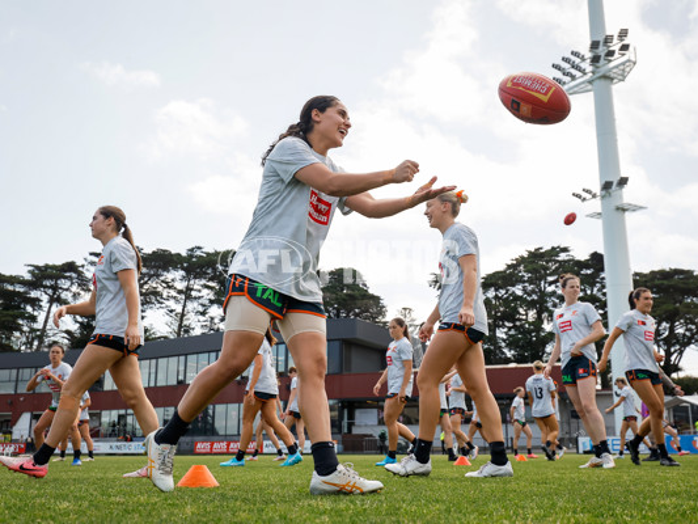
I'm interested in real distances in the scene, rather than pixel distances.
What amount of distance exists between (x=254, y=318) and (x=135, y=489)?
163cm

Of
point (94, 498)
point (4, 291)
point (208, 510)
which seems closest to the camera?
point (208, 510)

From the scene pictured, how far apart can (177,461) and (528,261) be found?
157 ft

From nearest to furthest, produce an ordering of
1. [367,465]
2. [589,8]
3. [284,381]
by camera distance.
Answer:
[367,465] → [589,8] → [284,381]

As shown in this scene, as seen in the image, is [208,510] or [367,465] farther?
[367,465]

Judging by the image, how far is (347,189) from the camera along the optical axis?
3.33m

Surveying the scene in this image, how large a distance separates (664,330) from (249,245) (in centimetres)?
5609

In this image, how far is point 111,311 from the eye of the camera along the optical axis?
17.4 ft

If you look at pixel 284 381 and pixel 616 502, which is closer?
pixel 616 502

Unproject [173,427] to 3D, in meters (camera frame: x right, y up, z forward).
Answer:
(-1.03, -0.97, 3.61)

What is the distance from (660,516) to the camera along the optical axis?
2669 millimetres

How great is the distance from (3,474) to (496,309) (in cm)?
5177

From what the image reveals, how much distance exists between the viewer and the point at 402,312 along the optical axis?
230 feet

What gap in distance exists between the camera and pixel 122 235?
18.9ft

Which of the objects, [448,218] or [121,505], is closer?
[121,505]

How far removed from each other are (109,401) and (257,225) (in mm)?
51045

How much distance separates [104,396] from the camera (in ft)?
164

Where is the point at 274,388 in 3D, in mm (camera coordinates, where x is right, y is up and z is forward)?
(-1185, -2006, 9781)

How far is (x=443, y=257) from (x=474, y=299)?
70 centimetres

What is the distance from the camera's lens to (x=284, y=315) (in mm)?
3558

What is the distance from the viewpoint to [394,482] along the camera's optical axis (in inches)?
186

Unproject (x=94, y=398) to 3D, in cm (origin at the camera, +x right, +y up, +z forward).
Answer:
(-2106, -1134, 5087)

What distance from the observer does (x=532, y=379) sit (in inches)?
536
